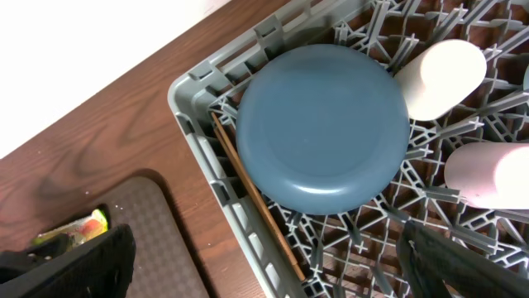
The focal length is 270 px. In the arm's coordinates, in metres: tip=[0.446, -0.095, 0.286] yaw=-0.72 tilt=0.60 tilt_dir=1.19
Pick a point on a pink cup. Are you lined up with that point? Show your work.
Pink cup: at (488, 165)
Going straight down, the gripper lands at: (304, 204)
Gap right in the image ≈ 0.172 m
Gap up in the image ≈ 0.040 m
Image right, in the arm's axes = (cos(yaw), sin(yaw)) = (cos(-0.72), sin(-0.72)) = (0.752, -0.659)
Image up, in the arm's axes = (-sin(yaw), cos(yaw)) = (0.659, 0.752)
Move = gap right · image right + gap up · image up = 0.172 · (0.752, -0.659) + 0.040 · (0.659, 0.752) = (0.156, -0.083) m
Target = tip + move = (0.446, -0.095) + (0.156, -0.083) = (0.602, -0.178) m
Length of the move = √(0.156² + (-0.083)²) = 0.177 m
Lined up (within 0.02 m)? 0.177 ≥ 0.02, so no
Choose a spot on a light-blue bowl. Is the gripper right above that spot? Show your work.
Light-blue bowl: at (324, 124)
Going straight down, the gripper lands at: (304, 204)
Gap right in the image ≈ 0.022 m
Gap up in the image ≈ 0.082 m
Image right, in the arm's axes = (cos(yaw), sin(yaw)) = (cos(-0.72), sin(-0.72)) = (0.752, -0.659)
Image up, in the arm's axes = (-sin(yaw), cos(yaw)) = (0.659, 0.752)
Move = gap right · image right + gap up · image up = 0.022 · (0.752, -0.659) + 0.082 · (0.659, 0.752) = (0.071, 0.047) m
Target = tip + move = (0.446, -0.095) + (0.071, 0.047) = (0.517, -0.048) m
Length of the move = √(0.071² + 0.047²) = 0.085 m
Lined up (within 0.02 m)? 0.085 ≥ 0.02, so no
